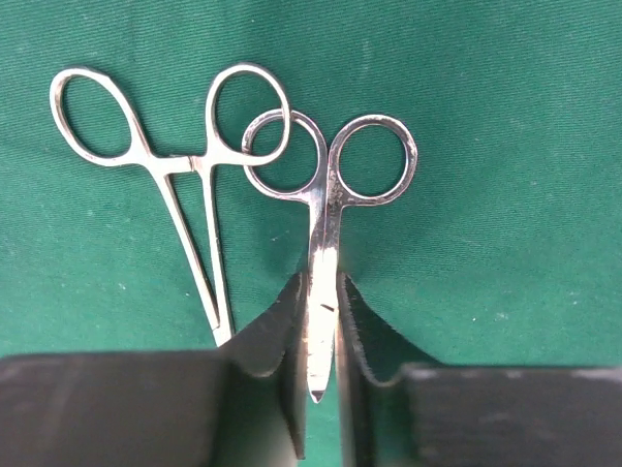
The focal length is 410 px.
The distance from the camera to the surface at x=266, y=302 comes out to 15.5cm.
The vector from the surface at x=21, y=442 to the surface at x=532, y=354 has a length of 17.8cm.
The camera sees the surface at x=21, y=442 at a depth of 3.1cm.
Between the surface at x=582, y=9 and the surface at x=532, y=354, the one closer to the camera is the surface at x=582, y=9.
From where the picture was taken, the surface at x=39, y=433 is about 3.1cm away.
